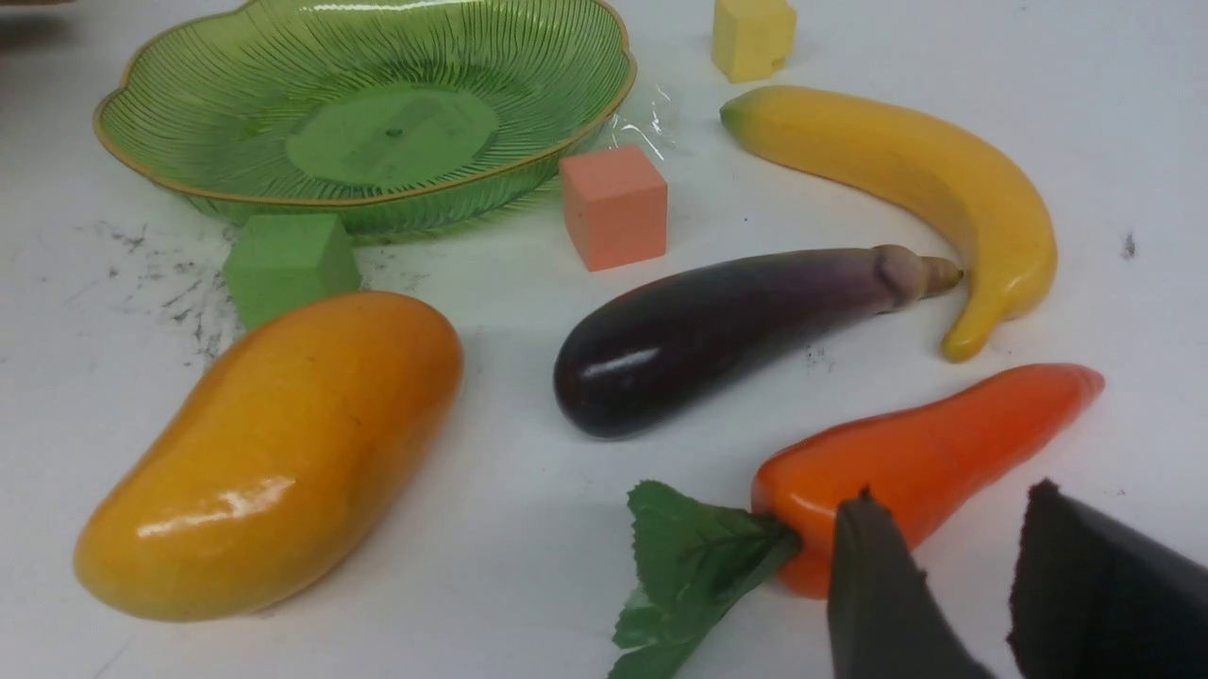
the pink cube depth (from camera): 335 mm
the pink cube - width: 45 mm
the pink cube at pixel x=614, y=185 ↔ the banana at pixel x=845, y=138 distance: 112 mm
